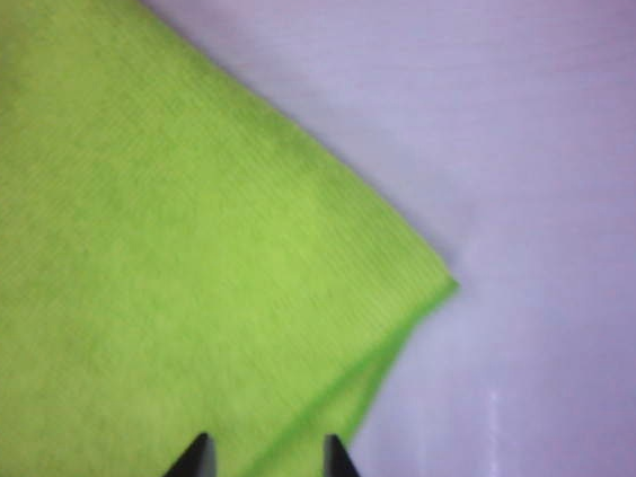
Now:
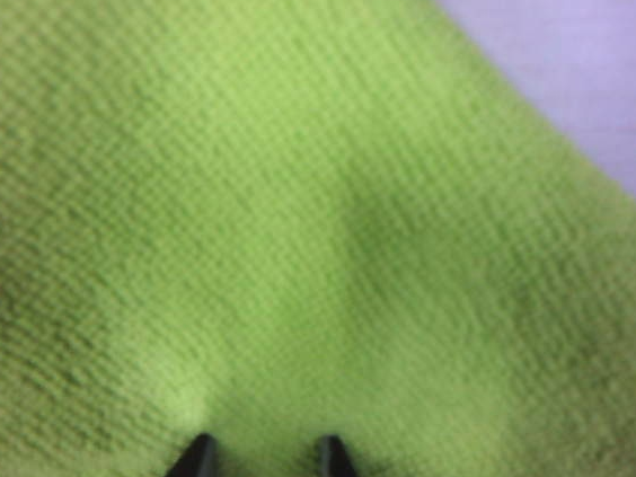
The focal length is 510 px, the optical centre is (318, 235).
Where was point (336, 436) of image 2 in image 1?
on the gripper
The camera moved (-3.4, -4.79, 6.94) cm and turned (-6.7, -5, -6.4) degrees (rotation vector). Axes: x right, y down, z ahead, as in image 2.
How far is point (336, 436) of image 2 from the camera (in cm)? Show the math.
In image 1: it moves with the camera, so can't triangulate
Depth by eye ≈ 9.3 cm
